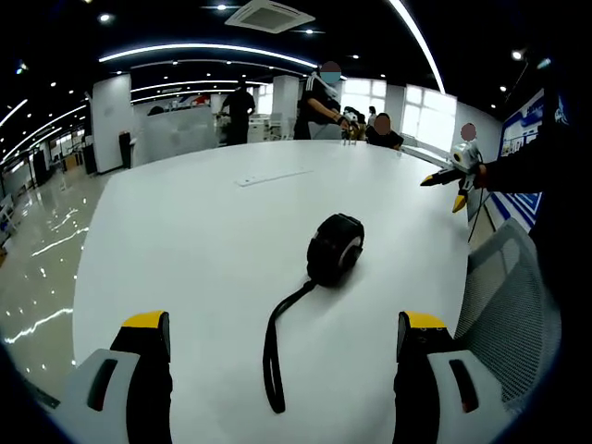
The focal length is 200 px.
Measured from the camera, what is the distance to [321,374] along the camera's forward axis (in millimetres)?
159

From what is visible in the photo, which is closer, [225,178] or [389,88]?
[225,178]

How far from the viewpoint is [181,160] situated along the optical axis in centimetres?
77.8

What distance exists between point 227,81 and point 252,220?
682.7 centimetres

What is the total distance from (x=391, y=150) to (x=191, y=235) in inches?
76.75

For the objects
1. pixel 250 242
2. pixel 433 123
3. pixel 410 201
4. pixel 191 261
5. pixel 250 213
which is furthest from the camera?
pixel 433 123

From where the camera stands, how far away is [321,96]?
1.348m

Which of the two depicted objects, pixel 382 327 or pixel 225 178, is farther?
pixel 225 178

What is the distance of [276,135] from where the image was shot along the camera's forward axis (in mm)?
5167

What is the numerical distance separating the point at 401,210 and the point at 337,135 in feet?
4.531

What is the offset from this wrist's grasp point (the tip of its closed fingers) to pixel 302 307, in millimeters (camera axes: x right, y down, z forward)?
(12, 47, 117)

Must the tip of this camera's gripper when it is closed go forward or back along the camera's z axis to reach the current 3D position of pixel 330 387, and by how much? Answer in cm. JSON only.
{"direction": "forward", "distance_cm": 3.1}

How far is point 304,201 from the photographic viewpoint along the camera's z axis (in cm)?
48.1

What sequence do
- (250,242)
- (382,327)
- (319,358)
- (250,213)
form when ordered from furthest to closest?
(250,213), (250,242), (382,327), (319,358)

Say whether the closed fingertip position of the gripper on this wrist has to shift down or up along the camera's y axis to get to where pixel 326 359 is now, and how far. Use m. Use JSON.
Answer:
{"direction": "down", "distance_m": 0.089}

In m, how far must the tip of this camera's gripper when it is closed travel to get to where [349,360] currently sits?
0.124

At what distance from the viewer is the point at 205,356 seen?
16.2 centimetres

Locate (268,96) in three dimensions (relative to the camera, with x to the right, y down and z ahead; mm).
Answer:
(-734, -4252, 5515)

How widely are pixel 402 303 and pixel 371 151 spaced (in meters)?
1.408

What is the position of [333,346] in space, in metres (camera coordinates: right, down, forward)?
(0.048, 0.138, 0.187)

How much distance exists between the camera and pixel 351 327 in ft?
0.681

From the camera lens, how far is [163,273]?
247 millimetres

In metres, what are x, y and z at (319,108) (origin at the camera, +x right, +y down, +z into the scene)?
(0.232, -0.928, 1.368)

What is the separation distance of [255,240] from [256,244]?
0.039 feet

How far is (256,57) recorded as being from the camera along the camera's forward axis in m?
3.639

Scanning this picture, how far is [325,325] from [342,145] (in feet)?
4.652

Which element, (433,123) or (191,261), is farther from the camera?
(433,123)
